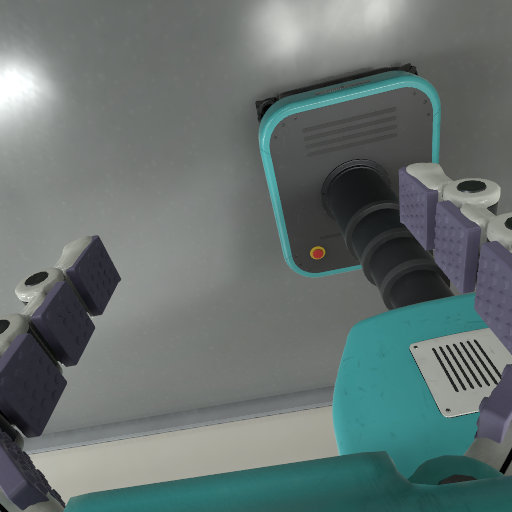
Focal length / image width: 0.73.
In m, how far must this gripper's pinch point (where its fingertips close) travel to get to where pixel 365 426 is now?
0.358

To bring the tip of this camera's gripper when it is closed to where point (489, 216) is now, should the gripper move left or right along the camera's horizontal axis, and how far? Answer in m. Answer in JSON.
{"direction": "right", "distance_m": 0.065}

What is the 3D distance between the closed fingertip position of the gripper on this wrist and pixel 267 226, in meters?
1.250

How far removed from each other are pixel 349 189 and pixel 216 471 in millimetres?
1406

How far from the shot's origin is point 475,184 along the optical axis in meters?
0.112

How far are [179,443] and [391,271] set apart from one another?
5.178 feet

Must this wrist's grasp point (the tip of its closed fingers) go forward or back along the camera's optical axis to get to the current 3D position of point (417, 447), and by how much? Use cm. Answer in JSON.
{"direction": "forward", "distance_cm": 22.6}

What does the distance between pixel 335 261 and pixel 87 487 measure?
1.581 meters

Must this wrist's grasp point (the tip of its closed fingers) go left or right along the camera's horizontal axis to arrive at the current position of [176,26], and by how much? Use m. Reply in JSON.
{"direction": "left", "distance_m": 0.218}

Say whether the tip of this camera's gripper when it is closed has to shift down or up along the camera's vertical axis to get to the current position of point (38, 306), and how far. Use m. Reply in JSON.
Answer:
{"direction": "down", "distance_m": 0.027}

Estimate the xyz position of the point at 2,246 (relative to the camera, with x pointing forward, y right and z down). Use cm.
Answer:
(141.2, -94.8, -3.6)

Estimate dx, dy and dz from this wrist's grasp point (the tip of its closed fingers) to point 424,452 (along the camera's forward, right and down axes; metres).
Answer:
(0.219, 0.167, 0.203)

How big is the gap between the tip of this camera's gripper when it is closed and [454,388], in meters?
0.369

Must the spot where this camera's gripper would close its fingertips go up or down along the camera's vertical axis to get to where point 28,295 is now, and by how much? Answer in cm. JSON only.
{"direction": "down", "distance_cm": 2.4}

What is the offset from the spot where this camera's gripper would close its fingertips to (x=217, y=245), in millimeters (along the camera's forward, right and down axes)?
(1284, -143, -28)

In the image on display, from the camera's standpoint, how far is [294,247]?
116.5 cm

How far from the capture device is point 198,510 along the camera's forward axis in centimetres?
4.5

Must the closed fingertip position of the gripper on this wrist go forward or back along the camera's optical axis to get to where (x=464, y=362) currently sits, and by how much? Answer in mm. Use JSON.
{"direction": "forward", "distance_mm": 278}

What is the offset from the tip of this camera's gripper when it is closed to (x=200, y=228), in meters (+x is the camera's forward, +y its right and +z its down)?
(1.243, -0.202, -0.090)

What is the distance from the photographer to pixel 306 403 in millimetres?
1843
